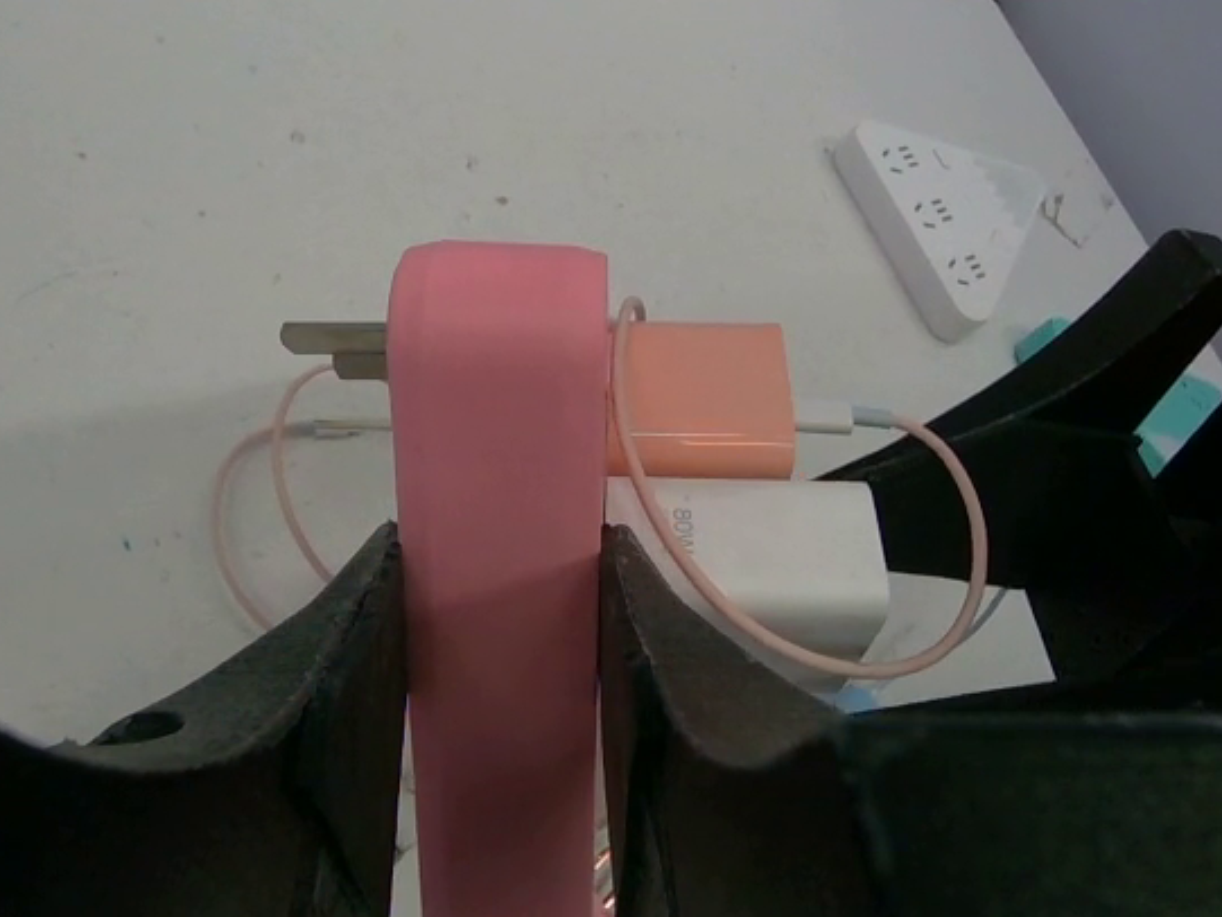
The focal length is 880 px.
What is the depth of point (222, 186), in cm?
41.0
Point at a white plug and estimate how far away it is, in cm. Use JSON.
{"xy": [949, 211], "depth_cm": 54.8}
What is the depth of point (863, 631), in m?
0.169
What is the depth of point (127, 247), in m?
0.381
